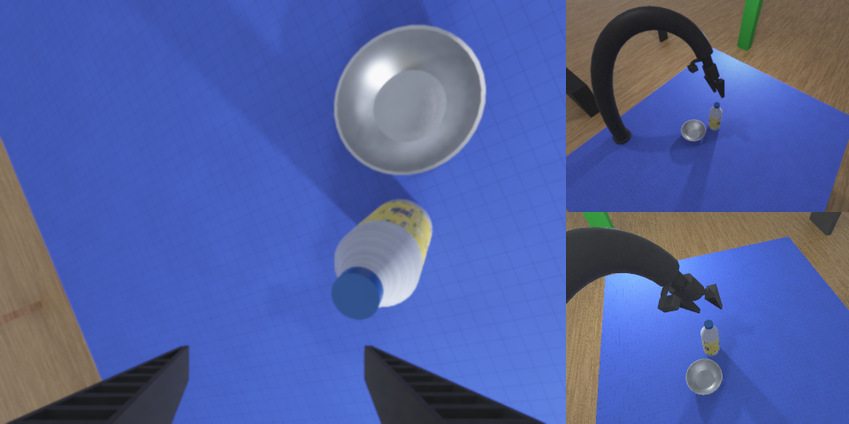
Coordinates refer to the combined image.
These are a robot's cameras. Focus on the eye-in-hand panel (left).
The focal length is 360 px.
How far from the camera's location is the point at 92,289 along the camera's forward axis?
2.112ft

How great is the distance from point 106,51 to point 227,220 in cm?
31.3

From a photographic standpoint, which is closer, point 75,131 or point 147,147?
point 147,147

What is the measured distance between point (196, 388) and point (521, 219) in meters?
0.515

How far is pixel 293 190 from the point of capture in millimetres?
435

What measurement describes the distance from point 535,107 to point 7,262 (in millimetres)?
2365

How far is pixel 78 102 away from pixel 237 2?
0.321 metres

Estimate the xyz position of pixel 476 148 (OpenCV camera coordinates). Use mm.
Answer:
(186, -61, 343)

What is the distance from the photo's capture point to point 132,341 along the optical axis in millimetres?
622

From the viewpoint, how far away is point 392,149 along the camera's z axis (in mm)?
365

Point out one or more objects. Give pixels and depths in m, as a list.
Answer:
- bowl [409, 99]: 0.357 m
- bottle [381, 259]: 0.238 m

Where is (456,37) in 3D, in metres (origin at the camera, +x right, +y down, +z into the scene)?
(0.145, -0.145, 0.298)

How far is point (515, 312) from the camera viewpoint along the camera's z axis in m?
0.354

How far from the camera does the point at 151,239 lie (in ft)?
1.825

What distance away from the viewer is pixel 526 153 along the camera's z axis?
32.7 centimetres

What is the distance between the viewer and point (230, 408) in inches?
21.51

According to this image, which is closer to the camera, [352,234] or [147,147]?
[352,234]

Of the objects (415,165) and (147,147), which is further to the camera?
(147,147)
